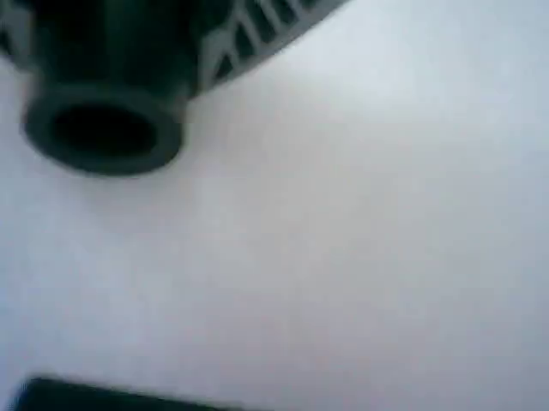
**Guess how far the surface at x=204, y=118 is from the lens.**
around 12.3 cm

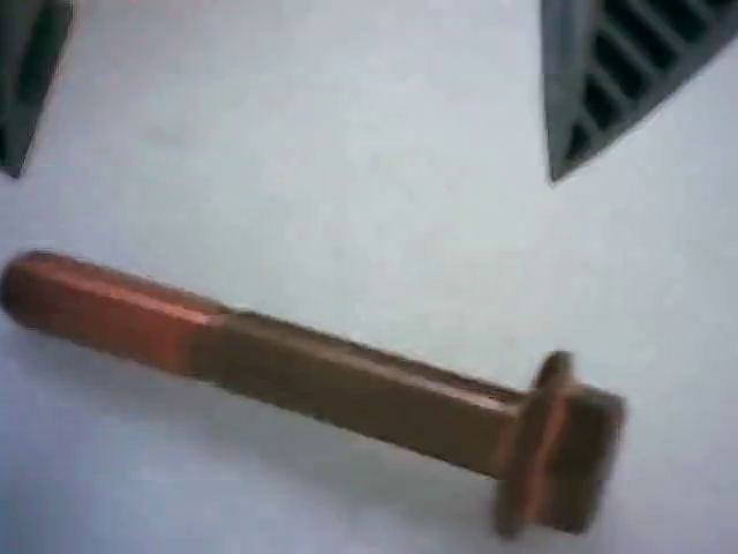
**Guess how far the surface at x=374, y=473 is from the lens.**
around 22.5 cm

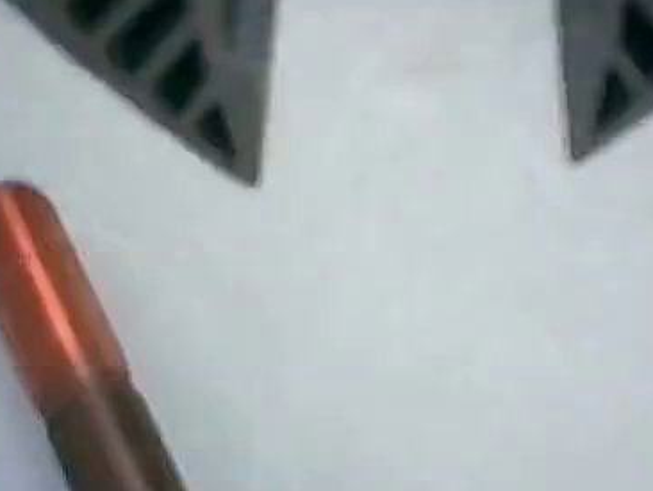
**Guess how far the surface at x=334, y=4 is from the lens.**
around 15.0 cm

